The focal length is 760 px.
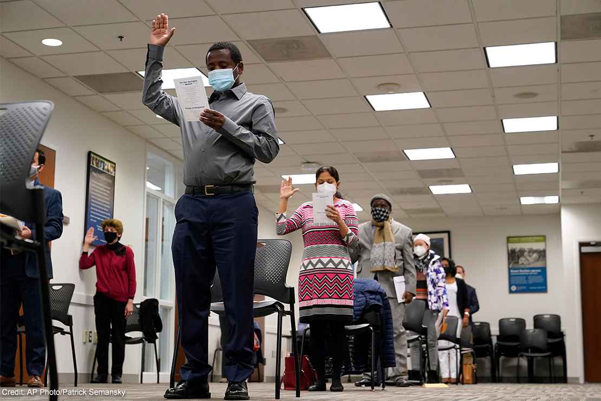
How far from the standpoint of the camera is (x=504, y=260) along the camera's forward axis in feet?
51.0

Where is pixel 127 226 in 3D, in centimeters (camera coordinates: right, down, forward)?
(-220, 33, 965)

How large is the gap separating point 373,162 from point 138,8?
5806 mm

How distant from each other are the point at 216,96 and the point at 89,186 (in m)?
5.89

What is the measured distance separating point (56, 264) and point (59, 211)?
3.41 metres

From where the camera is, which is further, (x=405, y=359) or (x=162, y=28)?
(x=405, y=359)

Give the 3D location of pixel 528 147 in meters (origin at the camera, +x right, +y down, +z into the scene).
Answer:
(3.13, -0.73, 10.41)

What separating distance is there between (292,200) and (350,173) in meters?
2.86

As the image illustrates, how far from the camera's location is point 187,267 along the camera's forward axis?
9.72ft

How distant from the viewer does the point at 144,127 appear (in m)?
9.66

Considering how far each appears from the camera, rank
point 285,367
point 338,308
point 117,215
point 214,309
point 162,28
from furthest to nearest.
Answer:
point 117,215 > point 285,367 > point 338,308 > point 214,309 > point 162,28

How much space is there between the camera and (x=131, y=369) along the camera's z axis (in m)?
9.55

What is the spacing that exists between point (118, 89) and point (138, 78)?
1.48ft

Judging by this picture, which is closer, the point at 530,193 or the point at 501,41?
the point at 501,41

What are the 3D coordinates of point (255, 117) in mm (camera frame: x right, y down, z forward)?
(-182, -338, 3084)

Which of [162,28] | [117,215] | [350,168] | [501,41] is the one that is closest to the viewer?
[162,28]

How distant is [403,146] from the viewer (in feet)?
34.3

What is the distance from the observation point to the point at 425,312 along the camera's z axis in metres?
7.36

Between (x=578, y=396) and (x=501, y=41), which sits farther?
(x=501, y=41)

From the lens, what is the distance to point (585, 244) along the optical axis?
13.9 m

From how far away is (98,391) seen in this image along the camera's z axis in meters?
3.25

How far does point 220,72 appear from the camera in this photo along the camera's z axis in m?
3.07

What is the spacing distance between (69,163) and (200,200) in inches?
228
